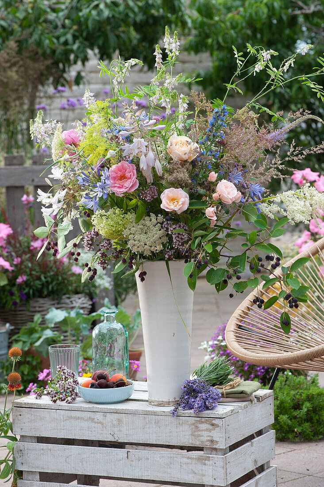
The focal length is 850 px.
The larger object between the pale blue bowl at column 107, row 394 and the tall white ceramic vase at column 166, row 330 turns out to be the tall white ceramic vase.
In camera coordinates, the pale blue bowl at column 107, row 394 has a depth of 7 ft.
Of the tall white ceramic vase at column 166, row 330 and the ribbed drinking glass at column 64, row 357, the more remote from the camera is the ribbed drinking glass.
In camera coordinates, the lavender bunch at column 197, row 397 has a depth of 7 ft.
